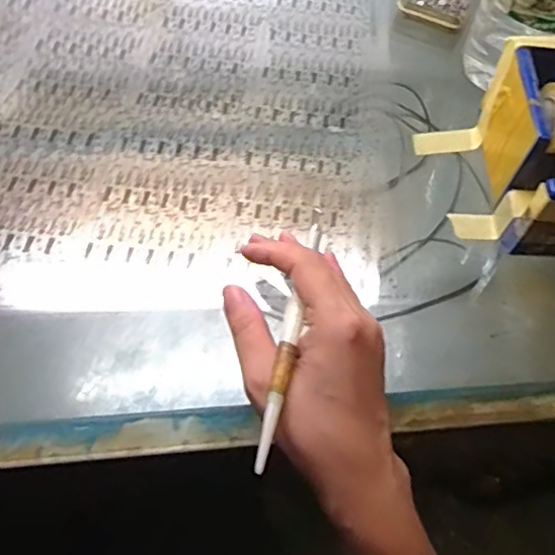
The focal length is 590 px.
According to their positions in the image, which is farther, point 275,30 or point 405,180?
point 405,180

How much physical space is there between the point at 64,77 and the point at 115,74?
38 millimetres

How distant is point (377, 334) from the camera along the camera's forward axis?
304 millimetres

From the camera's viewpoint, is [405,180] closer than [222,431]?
No

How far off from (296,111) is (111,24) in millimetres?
177

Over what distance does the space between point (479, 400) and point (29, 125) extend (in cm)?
36.4

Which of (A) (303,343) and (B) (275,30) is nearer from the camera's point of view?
(A) (303,343)

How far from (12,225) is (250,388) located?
212 mm

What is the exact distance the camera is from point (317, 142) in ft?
1.43

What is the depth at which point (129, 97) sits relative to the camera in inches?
17.90

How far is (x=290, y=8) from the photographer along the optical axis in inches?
19.84

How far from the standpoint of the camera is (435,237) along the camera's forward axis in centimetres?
60.2

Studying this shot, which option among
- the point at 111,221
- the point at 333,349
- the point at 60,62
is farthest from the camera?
the point at 60,62

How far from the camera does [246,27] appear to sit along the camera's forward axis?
1.614 feet

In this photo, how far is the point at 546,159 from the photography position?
14.14 inches

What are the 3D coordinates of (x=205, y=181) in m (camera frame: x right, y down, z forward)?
(-0.050, -0.068, 0.419)

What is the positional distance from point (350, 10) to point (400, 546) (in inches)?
16.50

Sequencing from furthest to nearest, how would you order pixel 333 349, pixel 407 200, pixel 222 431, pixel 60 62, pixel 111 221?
pixel 407 200
pixel 60 62
pixel 111 221
pixel 222 431
pixel 333 349

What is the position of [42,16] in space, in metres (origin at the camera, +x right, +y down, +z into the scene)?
(-0.194, -0.216, 0.493)

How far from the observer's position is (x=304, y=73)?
0.47 m

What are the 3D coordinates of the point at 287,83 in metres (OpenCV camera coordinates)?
(0.008, -0.155, 0.463)

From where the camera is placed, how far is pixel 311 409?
288 mm

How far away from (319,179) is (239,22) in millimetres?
176
